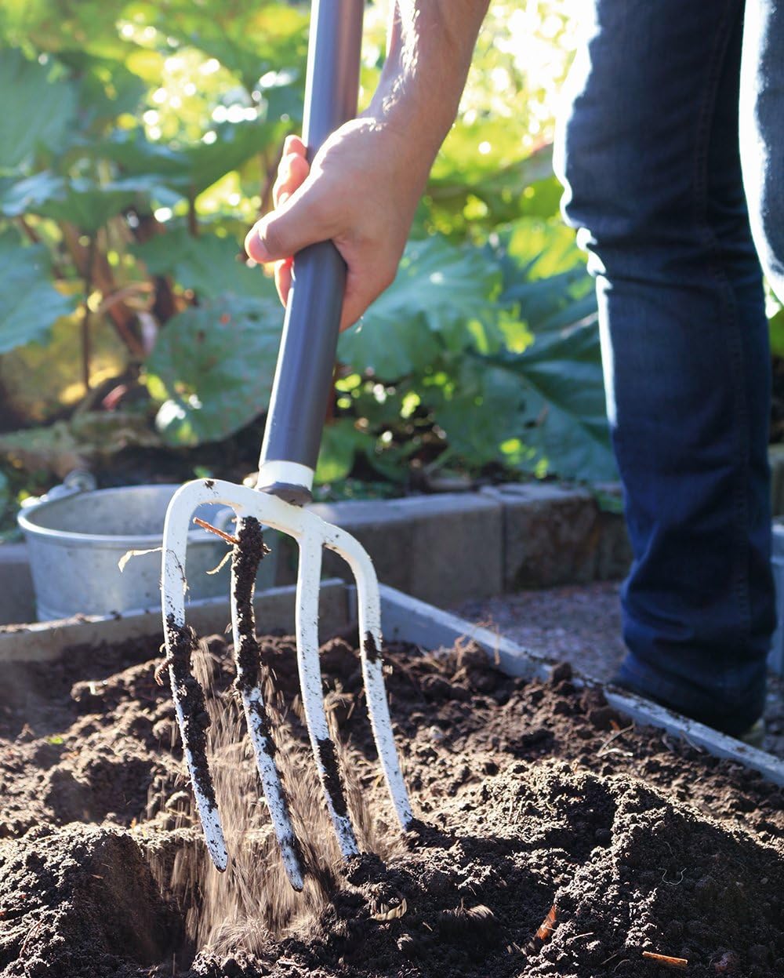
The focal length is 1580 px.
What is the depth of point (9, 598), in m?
1.964
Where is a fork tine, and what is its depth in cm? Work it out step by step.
Location: (254, 696)
Edges: (242, 519), (295, 889)
Apparent size = √((295 − 242)² + (889 − 519)²) = 374 px
Physical size ≈ 27.9 cm
Depth = focal length × physical size / apparent size = 1580 × 27.9 / 374 = 117.9 cm
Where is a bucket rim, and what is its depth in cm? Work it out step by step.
Location: (103, 537)
Edges: (16, 521), (230, 507)
Apparent size = √((230 − 16)² + (521 − 507)²) = 214 px
Physical size ≈ 22.2 cm
Depth = focal length × physical size / apparent size = 1580 × 22.2 / 214 = 163.9 cm
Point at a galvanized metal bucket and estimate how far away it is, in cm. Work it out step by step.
Location: (103, 539)
Edges: (28, 546), (273, 558)
Apparent size = √((273 − 28)² + (558 − 546)²) = 245 px
Physical size ≈ 26.3 cm
Depth = focal length × physical size / apparent size = 1580 × 26.3 / 245 = 169.6 cm
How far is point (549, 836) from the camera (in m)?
1.168
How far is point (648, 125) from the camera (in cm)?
138.6
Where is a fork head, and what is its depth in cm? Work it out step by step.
Location: (249, 652)
Edges: (234, 485), (302, 884)
Apparent size = √((302 − 234)² + (884 − 485)²) = 405 px
Physical size ≈ 30.5 cm
Depth = focal length × physical size / apparent size = 1580 × 30.5 / 405 = 119.0 cm
